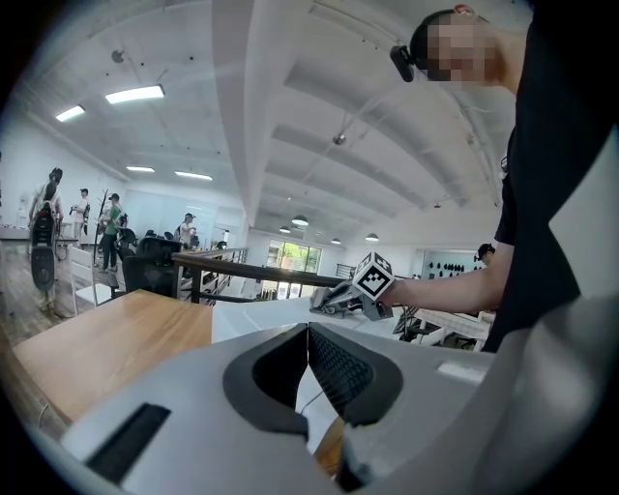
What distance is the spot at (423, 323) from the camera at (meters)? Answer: About 1.41 meters
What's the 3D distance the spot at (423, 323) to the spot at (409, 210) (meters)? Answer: About 5.01 meters
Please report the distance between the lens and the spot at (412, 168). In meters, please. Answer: About 3.01 meters
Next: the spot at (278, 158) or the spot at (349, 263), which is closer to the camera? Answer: The spot at (278, 158)
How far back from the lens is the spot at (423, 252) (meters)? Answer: About 4.66 meters
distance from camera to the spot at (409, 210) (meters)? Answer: About 4.98 meters
